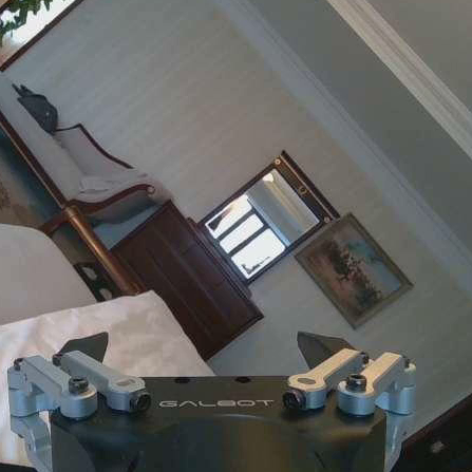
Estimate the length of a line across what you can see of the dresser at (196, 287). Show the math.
Real size ~ 113.5 cm
Opposite edges: (142, 224), (237, 335)
Size in pixels = sqrt((237 - 142)**2 + (335 - 224)**2) = 146 px
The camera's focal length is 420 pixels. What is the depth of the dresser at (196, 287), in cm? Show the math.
Distance from the camera = focal length * real size / size in pixels = 420 * 113.5 / 146 = 326.5 cm
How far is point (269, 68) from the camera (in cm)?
365.4
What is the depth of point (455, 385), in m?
3.41
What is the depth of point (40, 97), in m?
3.68
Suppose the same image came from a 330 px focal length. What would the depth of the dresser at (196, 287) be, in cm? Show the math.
Distance from the camera = focal length * real size / size in pixels = 330 * 113.5 / 146 = 256.5 cm
